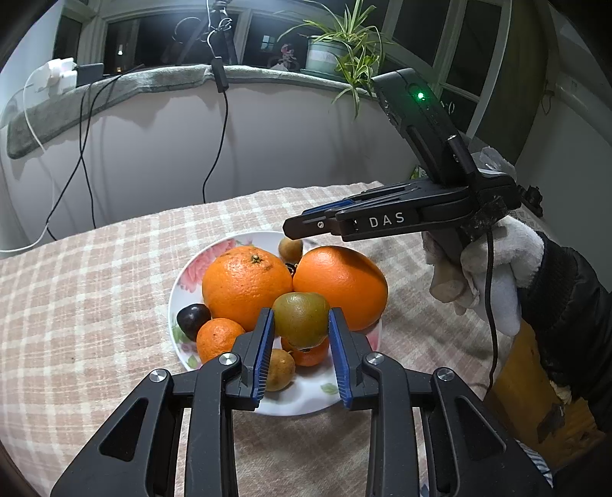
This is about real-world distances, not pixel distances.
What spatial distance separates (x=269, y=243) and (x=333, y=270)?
0.100 m

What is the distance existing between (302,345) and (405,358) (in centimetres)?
14.0

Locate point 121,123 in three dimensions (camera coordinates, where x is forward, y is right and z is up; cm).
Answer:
(26.6, -30.7, 22.3)

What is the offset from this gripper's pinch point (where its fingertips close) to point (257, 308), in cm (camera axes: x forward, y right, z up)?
(2.7, -3.0, -0.3)

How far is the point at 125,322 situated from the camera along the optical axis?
165 millimetres

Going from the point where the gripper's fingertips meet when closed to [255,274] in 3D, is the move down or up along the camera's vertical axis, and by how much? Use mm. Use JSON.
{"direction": "up", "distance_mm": 21}

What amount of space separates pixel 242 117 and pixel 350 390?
0.461m

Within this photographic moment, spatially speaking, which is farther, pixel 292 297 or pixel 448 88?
pixel 448 88

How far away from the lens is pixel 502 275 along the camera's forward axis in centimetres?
13.0

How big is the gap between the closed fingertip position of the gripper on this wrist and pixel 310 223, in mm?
75

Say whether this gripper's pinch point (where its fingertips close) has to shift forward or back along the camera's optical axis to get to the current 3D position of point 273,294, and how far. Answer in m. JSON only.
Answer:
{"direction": "forward", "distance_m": 0.033}

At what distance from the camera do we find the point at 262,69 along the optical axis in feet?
1.083

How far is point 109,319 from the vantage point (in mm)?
161

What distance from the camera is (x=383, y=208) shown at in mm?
123

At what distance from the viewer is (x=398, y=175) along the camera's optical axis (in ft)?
2.468

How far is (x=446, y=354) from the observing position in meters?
0.207

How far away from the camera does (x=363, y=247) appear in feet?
1.024

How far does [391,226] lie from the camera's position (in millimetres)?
124

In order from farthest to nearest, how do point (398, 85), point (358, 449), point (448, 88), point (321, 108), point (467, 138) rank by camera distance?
point (448, 88)
point (467, 138)
point (321, 108)
point (358, 449)
point (398, 85)

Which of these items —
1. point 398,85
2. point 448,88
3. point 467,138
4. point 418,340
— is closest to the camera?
point 398,85

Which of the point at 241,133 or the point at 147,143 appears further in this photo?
the point at 241,133

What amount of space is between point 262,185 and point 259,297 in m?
0.420

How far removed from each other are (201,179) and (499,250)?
1.603 ft

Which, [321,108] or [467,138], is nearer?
[321,108]

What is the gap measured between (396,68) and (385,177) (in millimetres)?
1155

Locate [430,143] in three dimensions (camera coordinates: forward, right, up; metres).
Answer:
(0.112, 0.076, 0.065)

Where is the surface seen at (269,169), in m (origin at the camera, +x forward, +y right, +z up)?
(0.505, -0.072, 0.192)
